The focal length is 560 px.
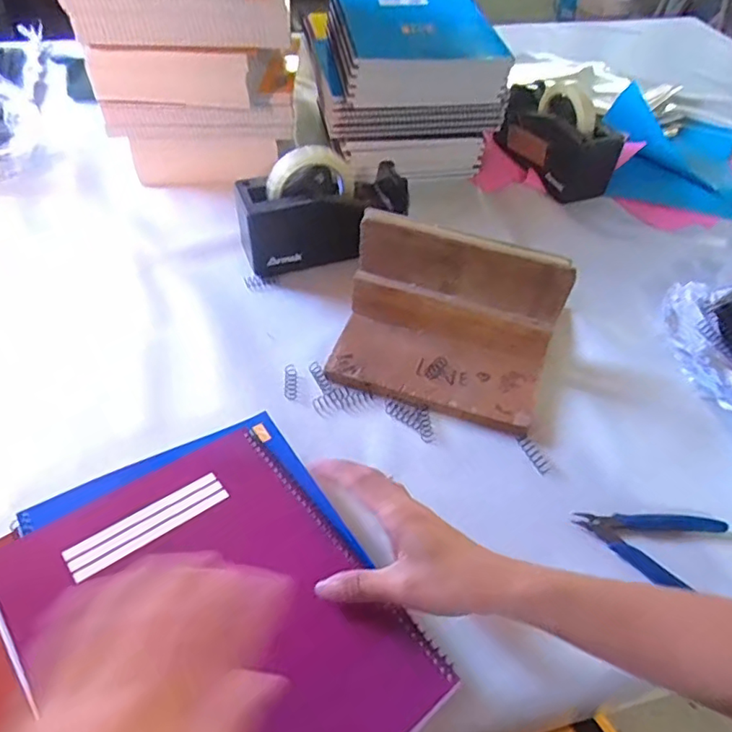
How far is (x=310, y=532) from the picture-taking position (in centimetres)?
39.7

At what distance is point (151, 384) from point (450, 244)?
12.55 inches

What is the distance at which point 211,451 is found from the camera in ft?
1.438

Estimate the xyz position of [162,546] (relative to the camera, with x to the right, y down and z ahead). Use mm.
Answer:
(-139, 124, 381)

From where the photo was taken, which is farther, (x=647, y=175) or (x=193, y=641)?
(x=647, y=175)

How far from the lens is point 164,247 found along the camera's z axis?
26.44 inches

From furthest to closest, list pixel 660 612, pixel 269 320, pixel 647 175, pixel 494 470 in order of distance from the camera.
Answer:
pixel 647 175 > pixel 269 320 > pixel 494 470 > pixel 660 612

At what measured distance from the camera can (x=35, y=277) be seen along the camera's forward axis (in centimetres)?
62.0

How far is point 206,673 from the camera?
0.237m

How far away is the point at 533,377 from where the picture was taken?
0.548 meters

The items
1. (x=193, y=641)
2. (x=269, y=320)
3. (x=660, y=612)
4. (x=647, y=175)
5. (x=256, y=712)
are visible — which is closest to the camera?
(x=193, y=641)

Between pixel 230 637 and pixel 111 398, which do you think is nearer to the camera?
pixel 230 637

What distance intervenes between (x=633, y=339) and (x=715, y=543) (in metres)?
0.228

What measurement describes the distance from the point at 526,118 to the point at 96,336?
2.126 ft

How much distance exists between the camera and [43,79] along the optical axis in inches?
35.92

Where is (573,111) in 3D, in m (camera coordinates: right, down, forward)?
(0.267, -0.327, 0.717)

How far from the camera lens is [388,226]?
524 millimetres

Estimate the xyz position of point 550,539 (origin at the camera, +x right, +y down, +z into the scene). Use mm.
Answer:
(152, 143, 458)

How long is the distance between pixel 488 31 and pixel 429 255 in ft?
1.302

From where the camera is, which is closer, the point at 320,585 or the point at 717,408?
the point at 320,585

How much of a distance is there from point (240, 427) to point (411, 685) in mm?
231

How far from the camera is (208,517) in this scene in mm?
401

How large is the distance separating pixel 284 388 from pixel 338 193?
24.9 centimetres
